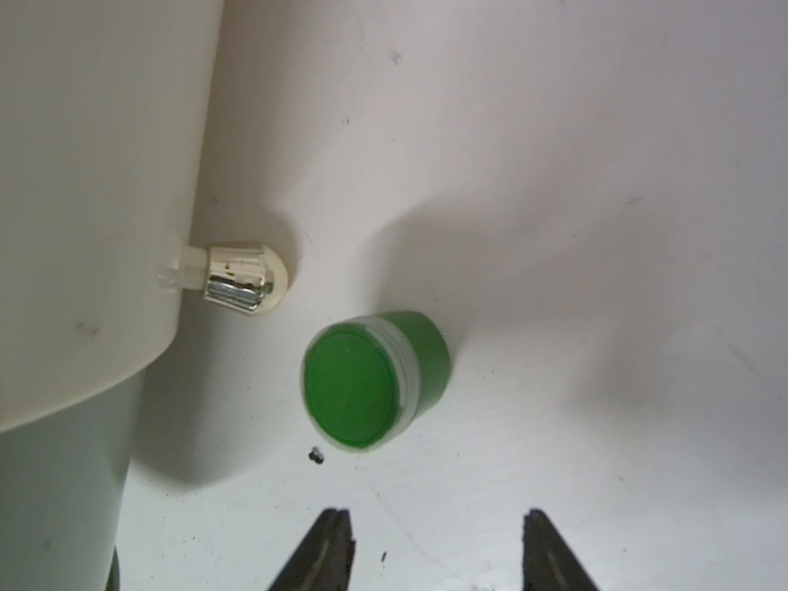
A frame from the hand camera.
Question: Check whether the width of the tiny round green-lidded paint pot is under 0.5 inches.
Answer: Nope

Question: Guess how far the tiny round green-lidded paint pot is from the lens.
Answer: 4.2 inches

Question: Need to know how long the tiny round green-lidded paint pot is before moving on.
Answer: 1.7 inches

